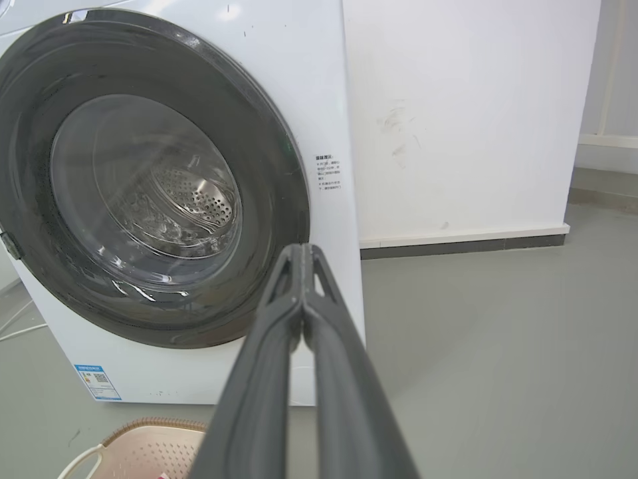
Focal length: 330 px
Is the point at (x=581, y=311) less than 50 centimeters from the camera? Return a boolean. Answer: False
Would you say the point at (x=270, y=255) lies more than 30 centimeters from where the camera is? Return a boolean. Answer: True
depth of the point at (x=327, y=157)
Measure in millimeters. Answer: 416
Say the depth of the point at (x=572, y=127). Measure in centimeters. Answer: 93.8
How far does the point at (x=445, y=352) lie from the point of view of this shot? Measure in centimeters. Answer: 78.1
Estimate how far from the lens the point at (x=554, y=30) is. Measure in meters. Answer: 0.832
